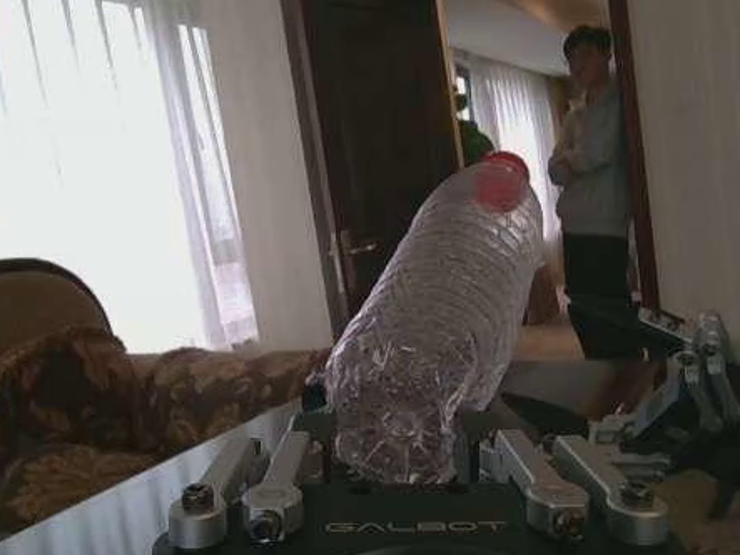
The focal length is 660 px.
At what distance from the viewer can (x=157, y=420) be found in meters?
1.718

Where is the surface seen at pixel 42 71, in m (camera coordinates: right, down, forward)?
(-1.298, -0.819, 2.570)

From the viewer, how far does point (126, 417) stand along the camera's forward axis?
1721 mm

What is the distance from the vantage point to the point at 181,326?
3.048 meters

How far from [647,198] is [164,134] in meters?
2.112

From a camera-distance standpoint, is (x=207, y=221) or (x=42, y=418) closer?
(x=42, y=418)

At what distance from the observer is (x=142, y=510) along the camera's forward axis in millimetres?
639

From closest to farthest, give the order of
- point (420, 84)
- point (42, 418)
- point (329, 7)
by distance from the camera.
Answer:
point (42, 418)
point (329, 7)
point (420, 84)

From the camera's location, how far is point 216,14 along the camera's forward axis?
2611 millimetres

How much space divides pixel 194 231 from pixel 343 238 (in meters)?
1.020

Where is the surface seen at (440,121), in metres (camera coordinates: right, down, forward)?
(0.311, -0.697, 2.931)

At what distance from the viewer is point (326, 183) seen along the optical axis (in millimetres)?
2435

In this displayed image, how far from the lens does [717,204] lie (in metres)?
2.385

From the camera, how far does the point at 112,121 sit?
2.816 m

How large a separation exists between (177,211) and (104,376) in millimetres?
1498

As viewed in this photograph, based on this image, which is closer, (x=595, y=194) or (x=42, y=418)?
(x=42, y=418)

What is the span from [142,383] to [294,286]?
95.9 cm

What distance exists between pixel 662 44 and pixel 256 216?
1.665m

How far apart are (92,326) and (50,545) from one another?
1468mm

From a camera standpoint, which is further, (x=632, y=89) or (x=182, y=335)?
(x=182, y=335)

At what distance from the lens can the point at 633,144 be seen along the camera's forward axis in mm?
2482

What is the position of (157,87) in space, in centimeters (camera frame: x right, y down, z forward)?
(-98.8, -88.5, 303.8)

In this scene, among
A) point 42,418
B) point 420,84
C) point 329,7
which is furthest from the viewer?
point 420,84
